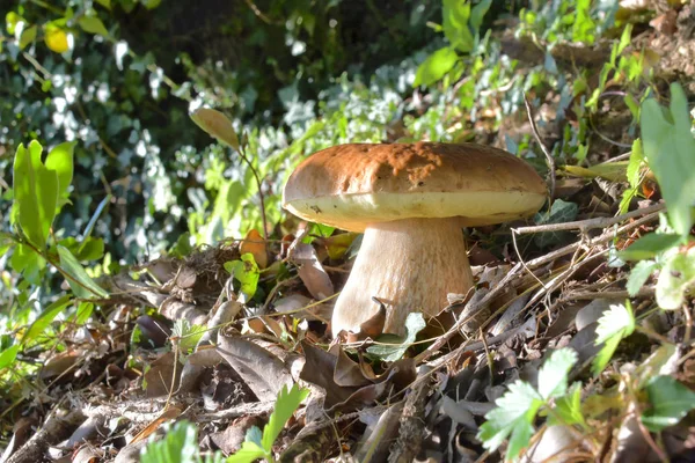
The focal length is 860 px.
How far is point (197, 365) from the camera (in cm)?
47.2
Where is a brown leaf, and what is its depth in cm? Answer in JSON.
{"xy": [255, 366], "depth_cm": 44.2}
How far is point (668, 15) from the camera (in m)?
0.679
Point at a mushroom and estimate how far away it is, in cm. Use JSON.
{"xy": [408, 219], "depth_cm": 49.3}
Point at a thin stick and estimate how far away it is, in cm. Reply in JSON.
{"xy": [516, 274], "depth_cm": 43.9}
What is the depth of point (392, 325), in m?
0.474
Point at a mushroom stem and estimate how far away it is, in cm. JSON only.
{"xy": [403, 273], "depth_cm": 48.8}
